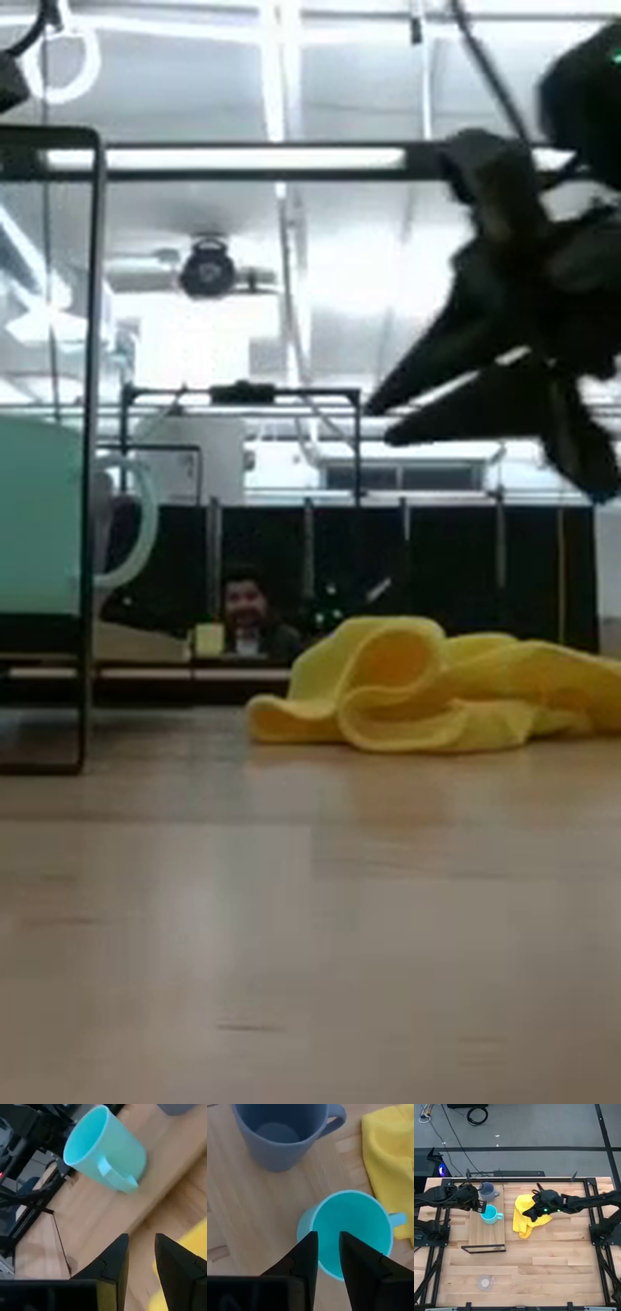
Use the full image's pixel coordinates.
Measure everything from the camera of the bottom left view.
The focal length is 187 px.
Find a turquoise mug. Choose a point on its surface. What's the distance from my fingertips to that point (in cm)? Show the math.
Where the fingertips would meet: pixel (146, 1240), depth ~ 10.9 cm
Turquoise mug: pixel (102, 1150), depth ~ 20.8 cm
Forward = object depth - fingertip depth = 20.8 - 10.9 = 9.9 cm
Right of the fingertips ~ -3.9 cm
Down from the fingertips ~ -8.3 cm
Straight-line distance = sqrt(forward**2 + right**2 + down**2) = sqrt(9.9**2 + (-3.9)**2 + (-8.3)**2) = 13.5 cm
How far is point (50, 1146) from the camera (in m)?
0.482
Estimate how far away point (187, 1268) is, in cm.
6.7
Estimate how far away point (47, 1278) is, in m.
0.415
